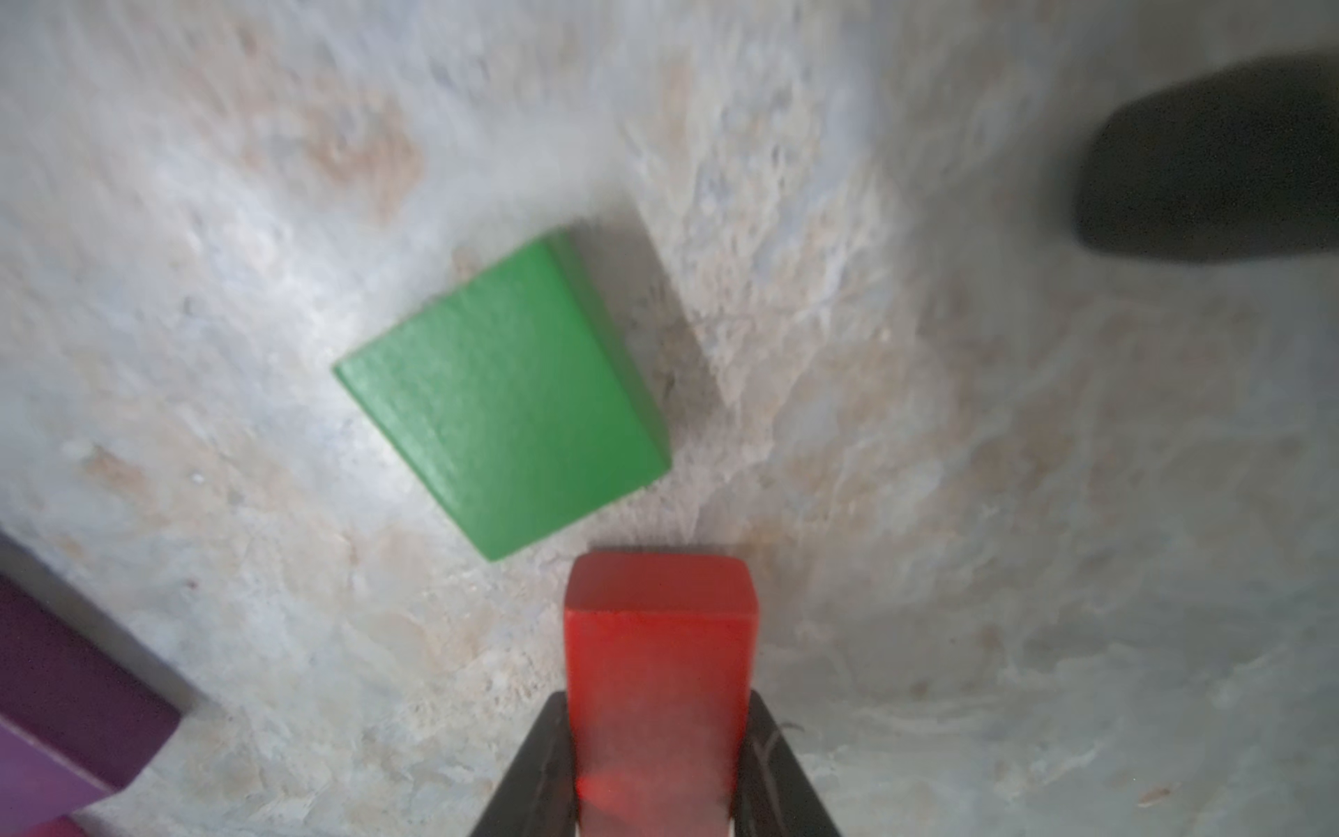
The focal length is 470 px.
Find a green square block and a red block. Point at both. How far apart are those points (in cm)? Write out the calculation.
Green square block: pixel (499, 388), depth ~ 5.7 cm
Red block: pixel (657, 614), depth ~ 7.2 cm
Offset in the image plane ~ 3.6 cm
Depth offset = 7.2 - 5.7 = 1.5 cm
Total distance = sqrt(offset in the image plane**2 + depth offset**2) = sqrt(3.6**2 + 1.5**2) = 3.9 cm
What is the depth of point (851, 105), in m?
0.063
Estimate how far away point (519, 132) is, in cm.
6.2
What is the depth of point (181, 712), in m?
0.098
